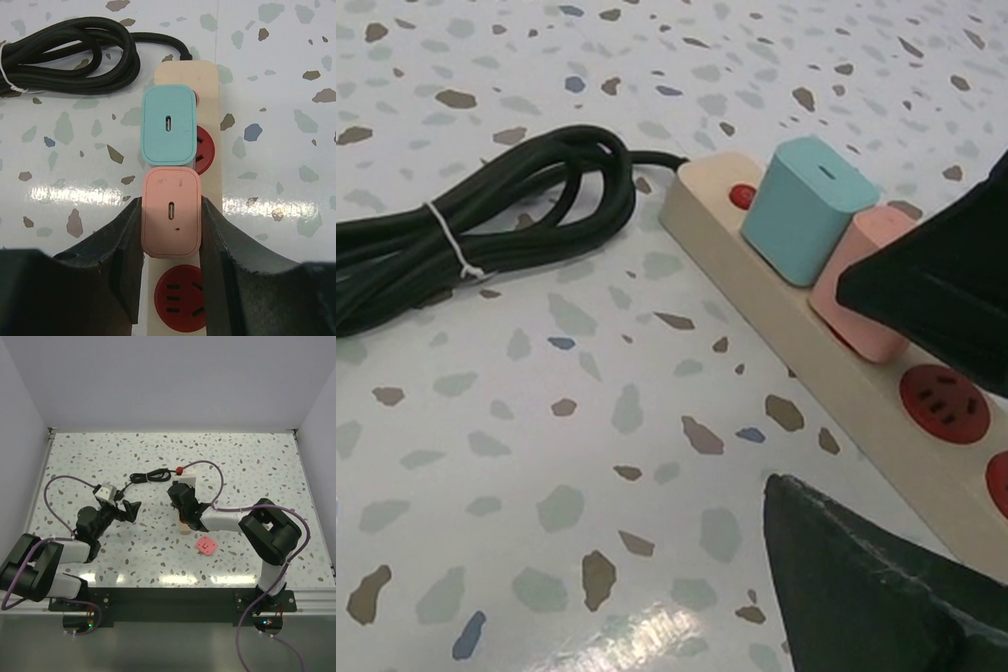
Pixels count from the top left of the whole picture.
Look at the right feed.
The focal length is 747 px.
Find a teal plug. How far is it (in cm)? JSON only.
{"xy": [812, 211], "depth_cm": 28.5}
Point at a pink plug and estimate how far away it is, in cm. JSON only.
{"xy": [840, 316], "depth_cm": 28.7}
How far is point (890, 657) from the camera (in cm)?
9.0
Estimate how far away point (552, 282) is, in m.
0.326
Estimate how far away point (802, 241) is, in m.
0.295
